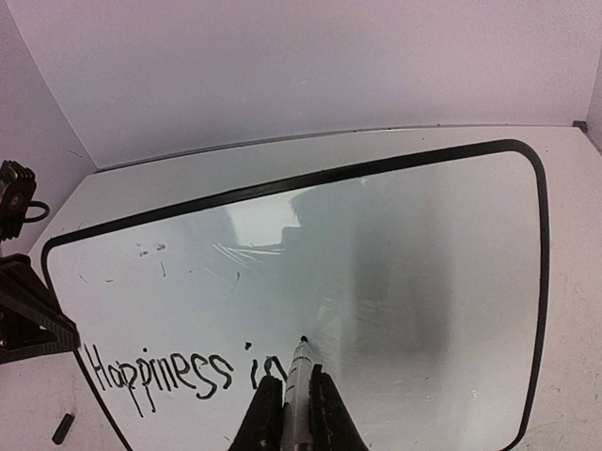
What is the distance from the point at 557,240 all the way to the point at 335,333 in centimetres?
31.0

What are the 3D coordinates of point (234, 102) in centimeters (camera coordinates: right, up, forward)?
(-11.5, 24.3, 59.0)

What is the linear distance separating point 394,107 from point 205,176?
35.7 cm

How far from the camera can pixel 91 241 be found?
0.16m

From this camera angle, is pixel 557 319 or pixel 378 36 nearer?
pixel 557 319

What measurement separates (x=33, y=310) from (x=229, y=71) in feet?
1.68

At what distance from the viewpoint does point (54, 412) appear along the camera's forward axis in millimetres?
285

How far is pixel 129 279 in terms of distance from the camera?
0.16 metres

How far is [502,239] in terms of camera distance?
137mm

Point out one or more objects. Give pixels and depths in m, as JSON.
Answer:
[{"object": "pale marker", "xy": [299, 385], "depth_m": 0.084}, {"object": "whiteboard", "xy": [404, 272], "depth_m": 0.146}, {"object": "white table", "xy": [235, 169], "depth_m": 0.542}, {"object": "small black cap", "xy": [62, 428], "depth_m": 0.261}]

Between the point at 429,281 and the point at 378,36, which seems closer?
the point at 429,281

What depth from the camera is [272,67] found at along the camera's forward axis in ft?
1.71

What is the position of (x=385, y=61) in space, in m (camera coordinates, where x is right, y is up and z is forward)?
(0.149, 0.273, 0.469)

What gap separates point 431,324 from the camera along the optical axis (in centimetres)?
14.9

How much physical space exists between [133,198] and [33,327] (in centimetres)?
43.0

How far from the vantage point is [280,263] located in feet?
0.50

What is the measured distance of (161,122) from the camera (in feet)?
2.15

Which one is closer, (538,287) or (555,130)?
(538,287)
